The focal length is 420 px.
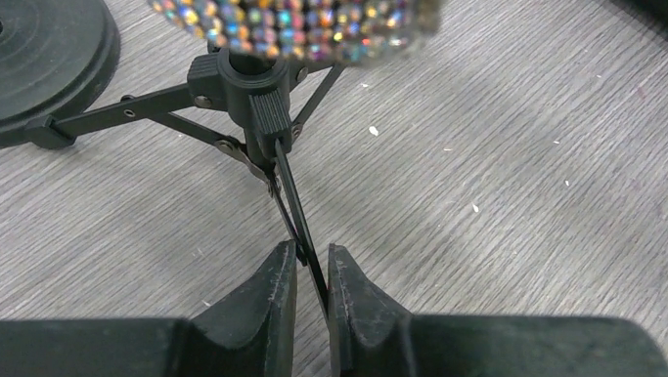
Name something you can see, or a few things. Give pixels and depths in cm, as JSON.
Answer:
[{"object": "tripod stand", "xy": [245, 86], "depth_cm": 12.7}]

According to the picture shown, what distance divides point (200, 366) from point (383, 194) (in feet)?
0.53

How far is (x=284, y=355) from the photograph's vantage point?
96 mm

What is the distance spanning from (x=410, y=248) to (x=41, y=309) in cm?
15.5

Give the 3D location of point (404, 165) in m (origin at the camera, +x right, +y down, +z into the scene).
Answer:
(0.034, -0.011, 0.205)

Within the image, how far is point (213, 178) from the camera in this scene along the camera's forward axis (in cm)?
19.6

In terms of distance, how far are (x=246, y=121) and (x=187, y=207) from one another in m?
0.07

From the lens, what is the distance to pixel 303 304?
0.17 m

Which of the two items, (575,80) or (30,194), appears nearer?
(30,194)

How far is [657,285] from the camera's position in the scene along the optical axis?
0.605 ft

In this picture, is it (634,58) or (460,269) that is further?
(634,58)

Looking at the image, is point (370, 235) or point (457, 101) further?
point (457, 101)

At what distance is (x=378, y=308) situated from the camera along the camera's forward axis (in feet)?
0.29

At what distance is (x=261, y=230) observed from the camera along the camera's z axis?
18.5 centimetres

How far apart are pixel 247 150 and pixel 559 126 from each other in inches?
6.33

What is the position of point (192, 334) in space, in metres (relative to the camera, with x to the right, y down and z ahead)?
(-0.013, 0.014, 0.038)

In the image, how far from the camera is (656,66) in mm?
246

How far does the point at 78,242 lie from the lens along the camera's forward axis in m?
0.18
